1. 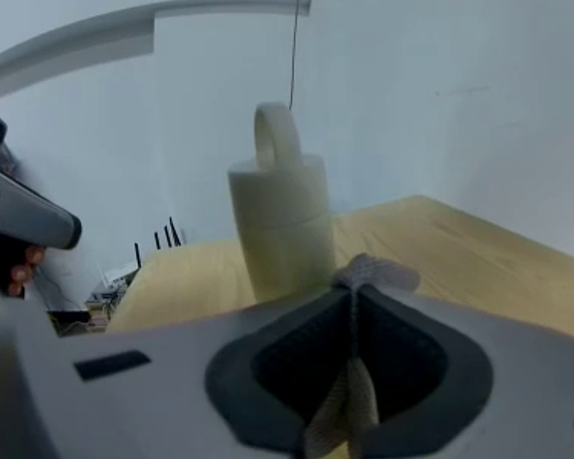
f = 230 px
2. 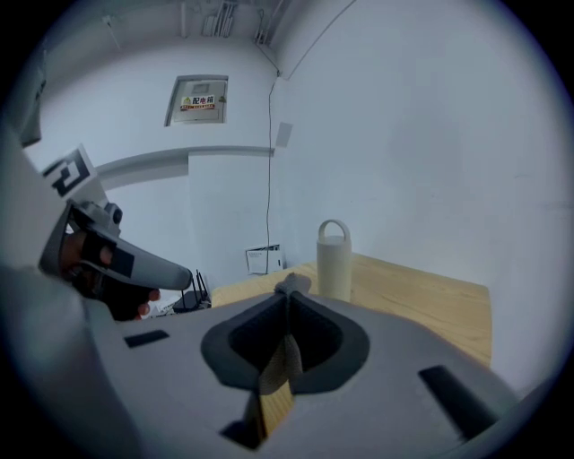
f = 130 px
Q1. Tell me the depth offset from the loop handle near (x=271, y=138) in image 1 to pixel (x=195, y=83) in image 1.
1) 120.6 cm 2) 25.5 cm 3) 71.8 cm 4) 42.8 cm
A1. 3) 71.8 cm

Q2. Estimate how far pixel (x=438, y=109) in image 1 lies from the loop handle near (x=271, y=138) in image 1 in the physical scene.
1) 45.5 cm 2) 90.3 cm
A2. 1) 45.5 cm

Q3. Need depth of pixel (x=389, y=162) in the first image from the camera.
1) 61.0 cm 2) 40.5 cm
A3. 1) 61.0 cm

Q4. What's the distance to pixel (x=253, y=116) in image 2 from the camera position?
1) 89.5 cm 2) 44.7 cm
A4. 1) 89.5 cm

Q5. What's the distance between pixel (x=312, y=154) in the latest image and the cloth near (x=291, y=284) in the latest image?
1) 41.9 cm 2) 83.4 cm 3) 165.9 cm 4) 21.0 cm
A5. 2) 83.4 cm

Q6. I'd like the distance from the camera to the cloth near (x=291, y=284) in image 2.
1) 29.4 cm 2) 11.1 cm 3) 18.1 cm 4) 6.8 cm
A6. 2) 11.1 cm

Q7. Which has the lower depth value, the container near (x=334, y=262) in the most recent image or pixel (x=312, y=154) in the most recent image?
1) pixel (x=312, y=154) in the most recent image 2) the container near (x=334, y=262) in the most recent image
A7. 2) the container near (x=334, y=262) in the most recent image

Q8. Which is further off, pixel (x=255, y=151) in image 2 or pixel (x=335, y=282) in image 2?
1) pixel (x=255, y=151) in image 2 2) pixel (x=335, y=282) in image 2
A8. 1) pixel (x=255, y=151) in image 2

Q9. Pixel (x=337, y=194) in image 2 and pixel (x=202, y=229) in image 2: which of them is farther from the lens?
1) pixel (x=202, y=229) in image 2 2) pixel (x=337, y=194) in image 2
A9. 1) pixel (x=202, y=229) in image 2

